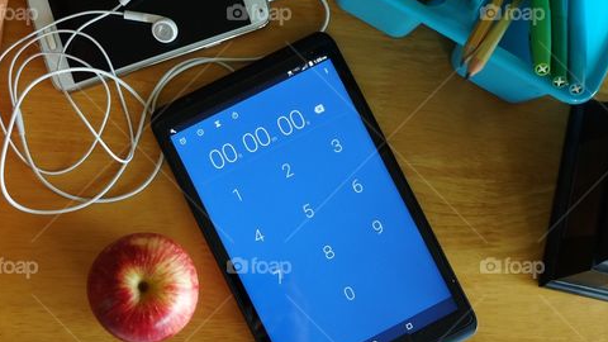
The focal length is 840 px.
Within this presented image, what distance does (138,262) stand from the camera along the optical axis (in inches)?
27.3

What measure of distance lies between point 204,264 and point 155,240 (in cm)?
6

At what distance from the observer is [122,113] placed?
753 mm

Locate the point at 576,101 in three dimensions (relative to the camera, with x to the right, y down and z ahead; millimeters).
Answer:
(216, -54, 692)

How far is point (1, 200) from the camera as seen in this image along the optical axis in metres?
0.73

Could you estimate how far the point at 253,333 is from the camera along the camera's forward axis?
72cm

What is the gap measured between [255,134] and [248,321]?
0.16 m

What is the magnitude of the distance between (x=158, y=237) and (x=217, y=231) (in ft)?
0.17

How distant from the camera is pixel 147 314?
0.69 meters

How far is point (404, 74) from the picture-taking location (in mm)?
788

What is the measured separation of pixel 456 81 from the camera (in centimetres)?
79

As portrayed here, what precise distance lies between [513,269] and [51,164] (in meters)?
0.43

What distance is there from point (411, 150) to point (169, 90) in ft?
0.75

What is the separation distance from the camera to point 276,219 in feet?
2.42

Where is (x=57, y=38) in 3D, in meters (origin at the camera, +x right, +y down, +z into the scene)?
(-0.22, -0.12, 0.74)

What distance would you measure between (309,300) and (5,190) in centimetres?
29

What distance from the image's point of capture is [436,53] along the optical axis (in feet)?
2.61

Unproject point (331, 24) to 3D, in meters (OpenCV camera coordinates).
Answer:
(0.02, -0.13, 0.79)
